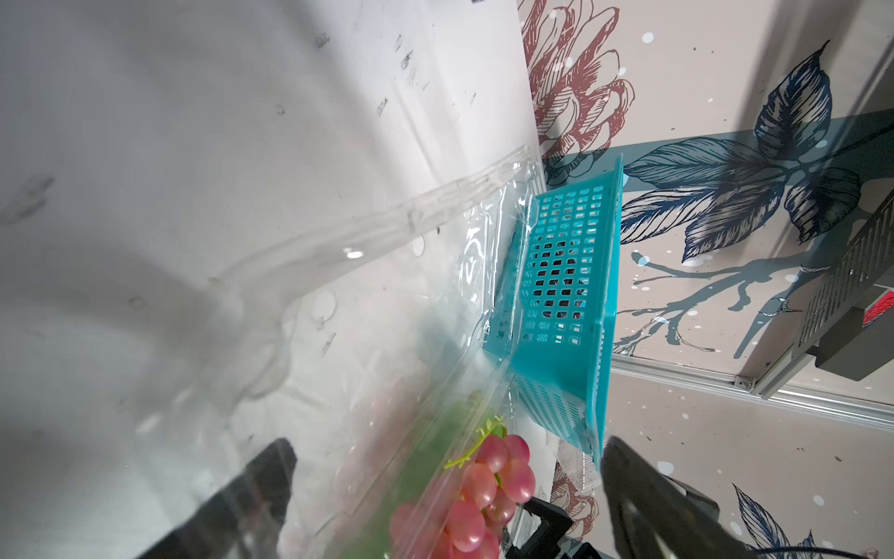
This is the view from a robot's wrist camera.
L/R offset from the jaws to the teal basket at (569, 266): 4.5in to the right
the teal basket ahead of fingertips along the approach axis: 7.8in
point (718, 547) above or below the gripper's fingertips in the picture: below
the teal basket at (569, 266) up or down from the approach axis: down
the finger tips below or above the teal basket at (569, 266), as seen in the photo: below
